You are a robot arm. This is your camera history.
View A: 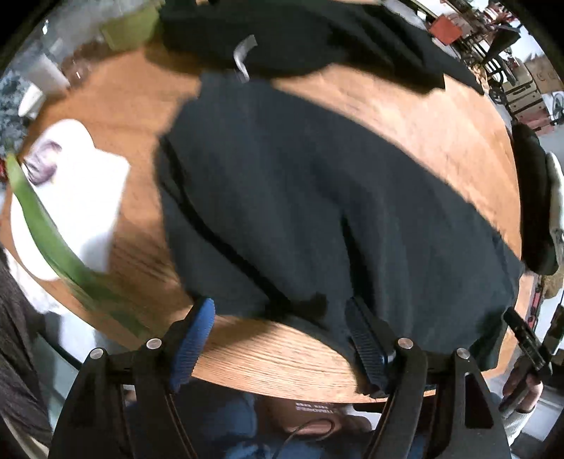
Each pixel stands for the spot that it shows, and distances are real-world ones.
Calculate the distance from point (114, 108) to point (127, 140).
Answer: 4.9 centimeters
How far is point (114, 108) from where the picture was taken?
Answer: 14.1 centimeters
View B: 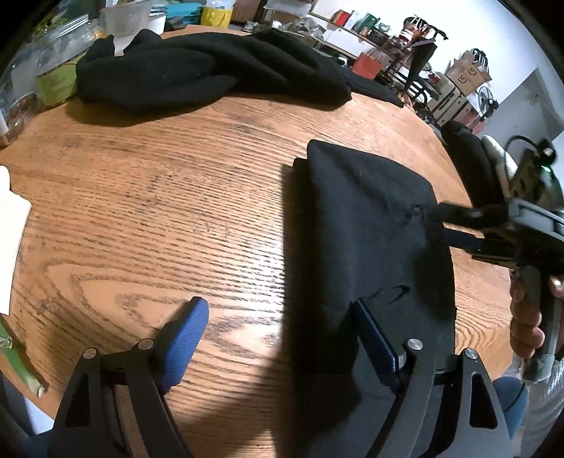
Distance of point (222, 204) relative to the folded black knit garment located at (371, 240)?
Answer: 11.6 centimeters
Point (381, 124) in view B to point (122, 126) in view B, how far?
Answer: 35.1 centimeters
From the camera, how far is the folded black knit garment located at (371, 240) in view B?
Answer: 16.1 centimeters
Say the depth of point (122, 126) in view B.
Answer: 13.8 centimeters
